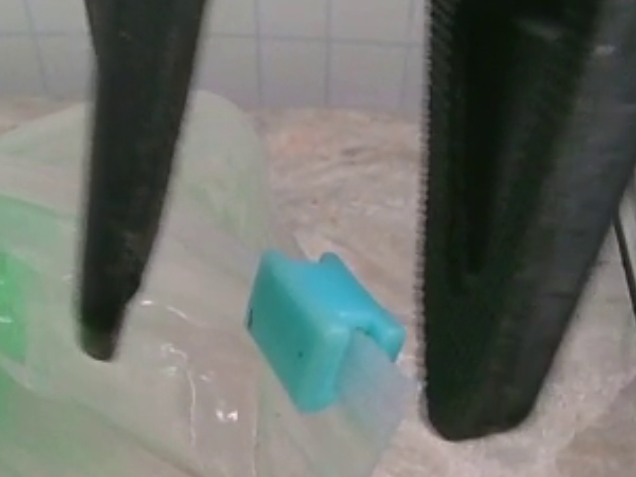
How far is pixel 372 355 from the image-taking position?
0.077 metres

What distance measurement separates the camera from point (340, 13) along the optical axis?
0.730 meters

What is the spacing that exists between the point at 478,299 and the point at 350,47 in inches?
27.70

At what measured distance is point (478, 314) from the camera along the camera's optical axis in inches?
2.65

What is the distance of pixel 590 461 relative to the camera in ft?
1.424

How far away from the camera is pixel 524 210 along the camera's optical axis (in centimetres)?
6.5

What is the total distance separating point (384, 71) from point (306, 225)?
9.36 inches

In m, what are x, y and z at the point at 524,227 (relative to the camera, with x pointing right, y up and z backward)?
(0.016, 0.001, -0.065)

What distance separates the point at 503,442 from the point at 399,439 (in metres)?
0.055

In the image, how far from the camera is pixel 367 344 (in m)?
0.076

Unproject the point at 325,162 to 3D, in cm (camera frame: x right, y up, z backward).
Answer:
(0.5, 5.8, -64.2)

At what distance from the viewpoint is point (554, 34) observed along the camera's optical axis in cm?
6.8

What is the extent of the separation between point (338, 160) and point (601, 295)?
221 millimetres

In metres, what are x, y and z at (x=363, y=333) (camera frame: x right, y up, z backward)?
(0.004, -0.009, -0.076)

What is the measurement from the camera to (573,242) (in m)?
0.065

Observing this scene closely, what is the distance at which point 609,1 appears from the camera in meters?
0.065
